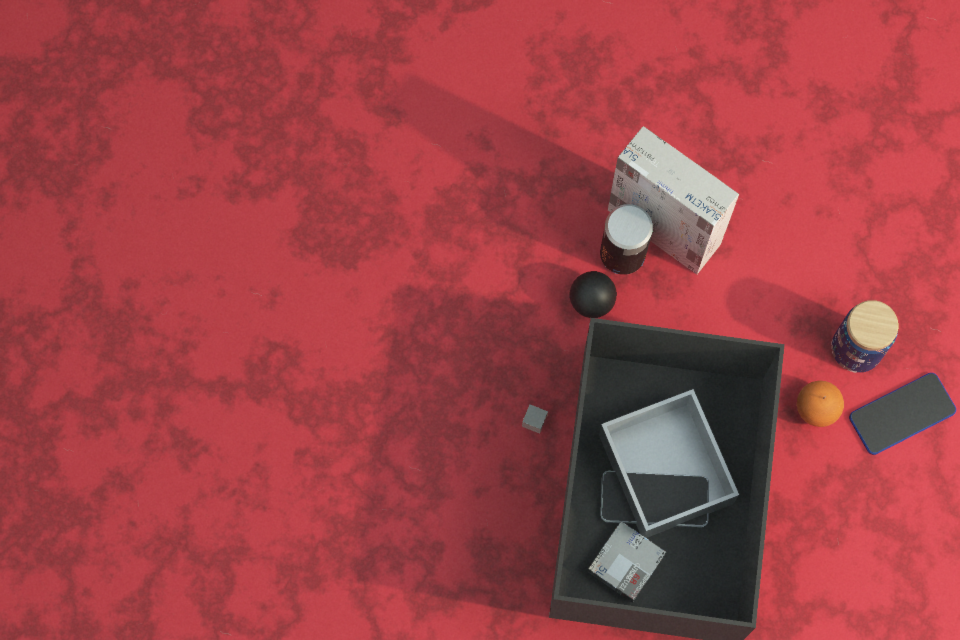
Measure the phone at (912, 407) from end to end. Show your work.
Actual size ≈ 14.1 cm
Edges: (858, 435), (946, 391)
Size in the image = √((946 − 858)² + (435 − 391)²) = 98 px
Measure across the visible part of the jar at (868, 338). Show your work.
Actual size ≈ 7.2 cm
Edges: (842, 321), (887, 351)
Size in the image = √((887 − 842)² + (351 − 321)²) = 54 px
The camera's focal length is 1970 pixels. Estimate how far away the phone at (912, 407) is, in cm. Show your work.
Distance from the camera = focal length × actual size ÷ size in the image = 1970 × 14.1 ÷ 98 = 283.4 cm
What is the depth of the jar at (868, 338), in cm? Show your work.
Distance from the camera = focal length × actual size ÷ size in the image = 1970 × 7.2 ÷ 54 = 262.7 cm
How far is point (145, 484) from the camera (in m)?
2.74
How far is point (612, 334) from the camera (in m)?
2.67
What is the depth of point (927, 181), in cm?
286.9
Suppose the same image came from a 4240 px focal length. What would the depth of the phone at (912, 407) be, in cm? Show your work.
Distance from the camera = focal length × actual size ÷ size in the image = 4240 × 14.1 ÷ 98 = 610.0 cm
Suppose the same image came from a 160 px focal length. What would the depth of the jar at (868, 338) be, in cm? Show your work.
Distance from the camera = focal length × actual size ÷ size in the image = 160 × 7.2 ÷ 54 = 21.3 cm
